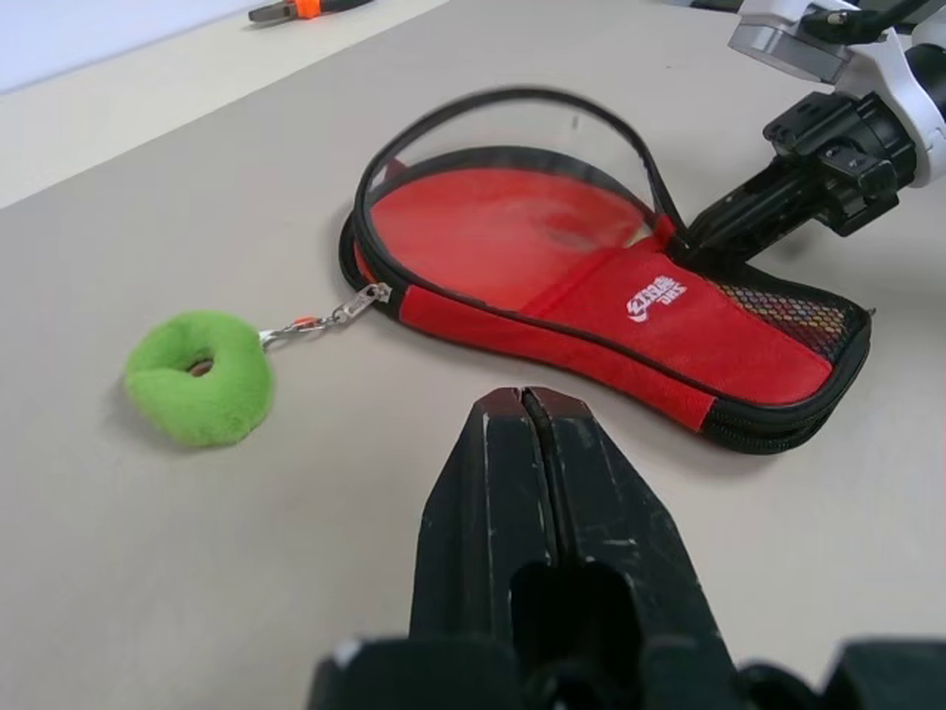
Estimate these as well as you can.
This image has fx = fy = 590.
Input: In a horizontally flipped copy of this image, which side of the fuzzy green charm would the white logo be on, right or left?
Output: left
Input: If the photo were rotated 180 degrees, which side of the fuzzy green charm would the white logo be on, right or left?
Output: left
